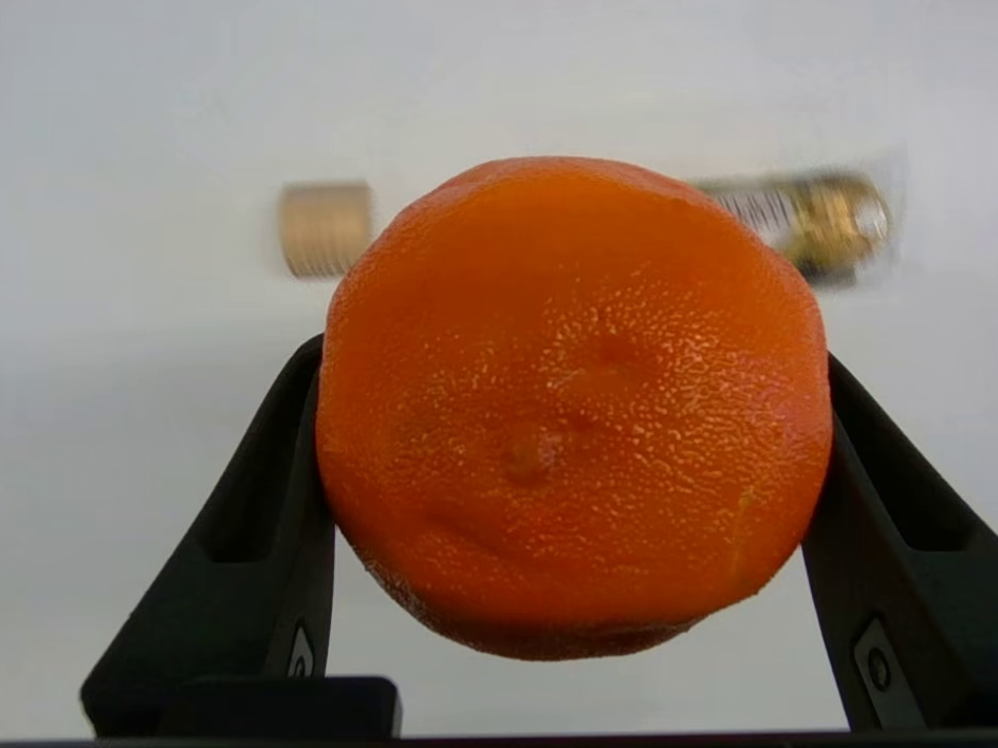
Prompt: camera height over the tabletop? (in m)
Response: 0.270 m.

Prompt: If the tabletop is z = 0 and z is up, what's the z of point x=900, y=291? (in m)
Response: 0.000 m.

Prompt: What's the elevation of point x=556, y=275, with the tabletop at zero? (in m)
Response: 0.193 m.

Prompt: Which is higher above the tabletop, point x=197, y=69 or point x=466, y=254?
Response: Point x=466, y=254.

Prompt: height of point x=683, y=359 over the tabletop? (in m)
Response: 0.198 m.

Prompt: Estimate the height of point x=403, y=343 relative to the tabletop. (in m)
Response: 0.192 m.

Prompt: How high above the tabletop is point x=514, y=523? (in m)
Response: 0.199 m.

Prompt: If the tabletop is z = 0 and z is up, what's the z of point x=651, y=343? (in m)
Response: 0.197 m.

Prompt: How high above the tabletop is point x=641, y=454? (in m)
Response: 0.200 m.

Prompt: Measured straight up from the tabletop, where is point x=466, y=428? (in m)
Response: 0.197 m.

